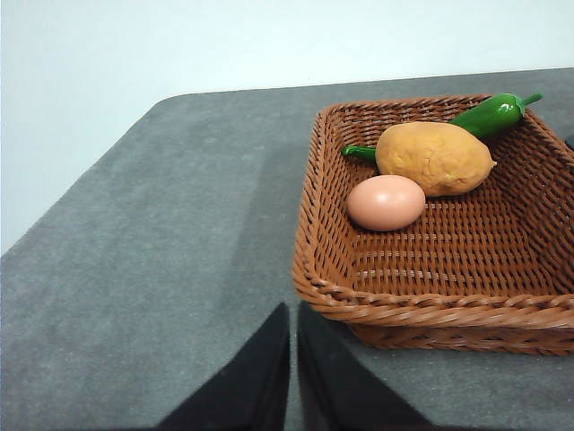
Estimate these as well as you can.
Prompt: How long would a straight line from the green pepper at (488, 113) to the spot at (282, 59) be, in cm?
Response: 40.5 centimetres

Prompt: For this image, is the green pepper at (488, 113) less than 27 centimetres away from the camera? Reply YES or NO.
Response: NO

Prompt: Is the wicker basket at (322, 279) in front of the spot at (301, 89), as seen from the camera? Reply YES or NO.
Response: YES

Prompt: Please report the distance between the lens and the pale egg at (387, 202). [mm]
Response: 301 millimetres

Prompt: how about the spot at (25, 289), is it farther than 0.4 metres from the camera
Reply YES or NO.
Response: NO

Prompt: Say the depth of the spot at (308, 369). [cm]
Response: 9.9 centimetres

